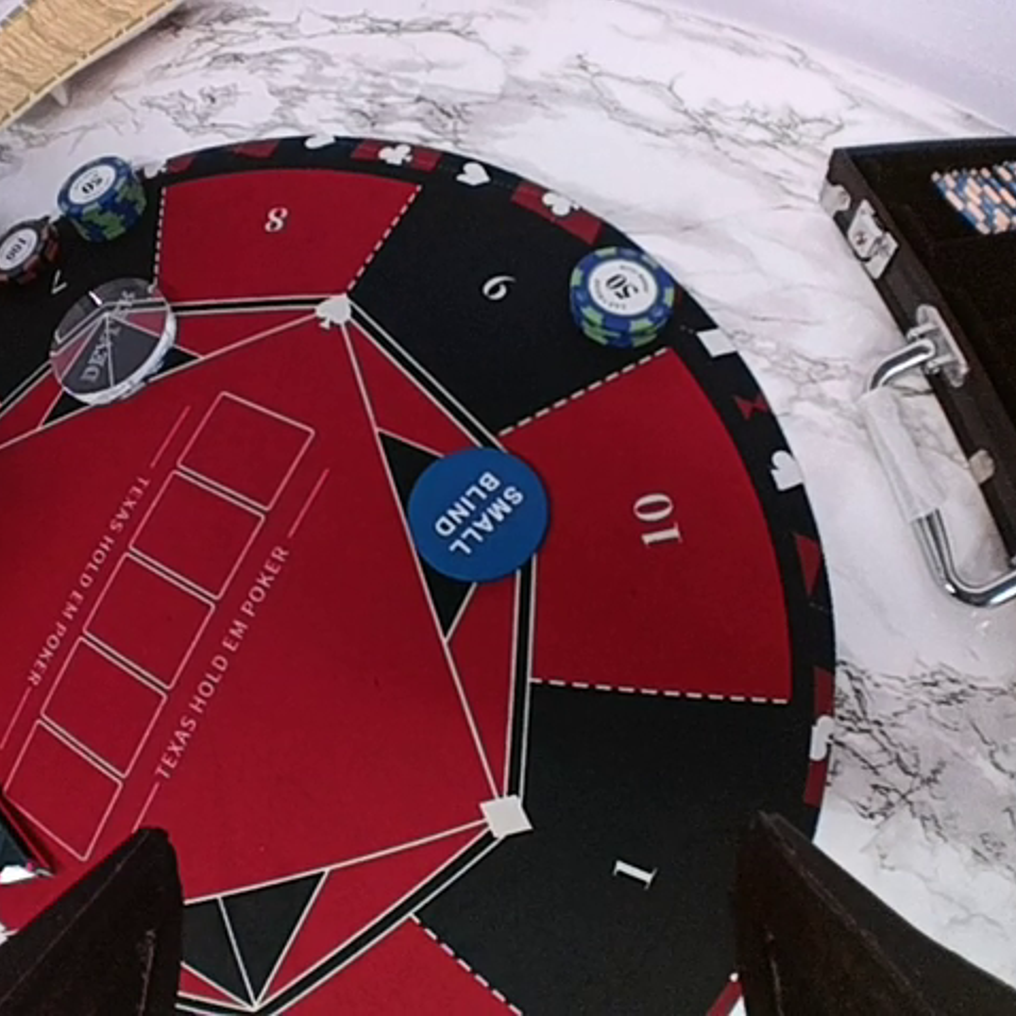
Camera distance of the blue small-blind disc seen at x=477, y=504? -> 25.4 centimetres from the camera.
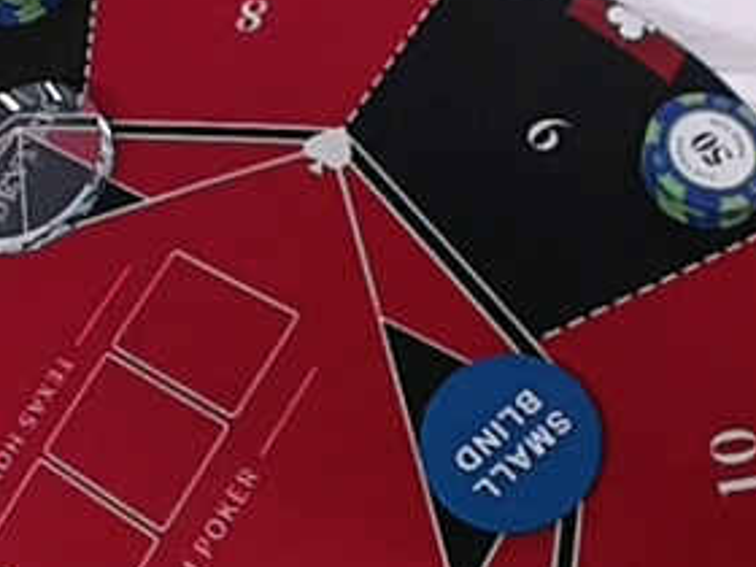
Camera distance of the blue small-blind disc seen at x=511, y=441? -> 24.4 centimetres from the camera.
